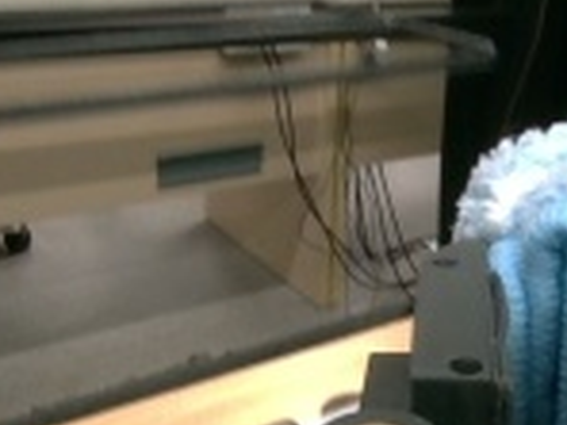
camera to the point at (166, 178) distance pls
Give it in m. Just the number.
1.61
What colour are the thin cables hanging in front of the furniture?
The hanging cables appear to be black.
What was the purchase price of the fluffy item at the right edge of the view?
The price of that item cannot be determined from the photo.
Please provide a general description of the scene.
The view shows a beige desk-like structure with a dark rectangular opening or panel, and several dark cables hanging down towards a grey floor. In the foreground there are a dark grey mechanical part and a light wood-toned surface, with a fluffy textile item at the right edge.
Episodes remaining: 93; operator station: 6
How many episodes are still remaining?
93 episodes
